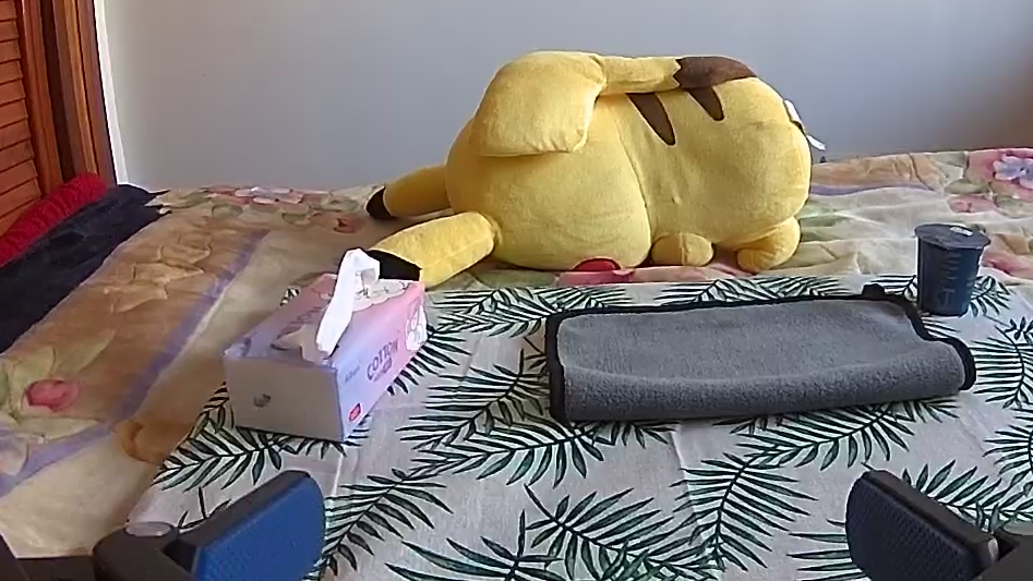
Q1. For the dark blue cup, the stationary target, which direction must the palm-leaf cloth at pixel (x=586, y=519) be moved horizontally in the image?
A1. right

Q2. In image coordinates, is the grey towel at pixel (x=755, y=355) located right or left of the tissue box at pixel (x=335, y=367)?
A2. right

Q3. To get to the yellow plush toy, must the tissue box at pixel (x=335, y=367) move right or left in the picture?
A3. right

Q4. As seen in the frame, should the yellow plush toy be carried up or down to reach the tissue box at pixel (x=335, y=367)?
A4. down

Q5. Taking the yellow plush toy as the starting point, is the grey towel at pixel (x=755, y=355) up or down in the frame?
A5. down

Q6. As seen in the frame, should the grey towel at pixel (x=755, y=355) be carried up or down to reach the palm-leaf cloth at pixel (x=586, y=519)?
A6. down

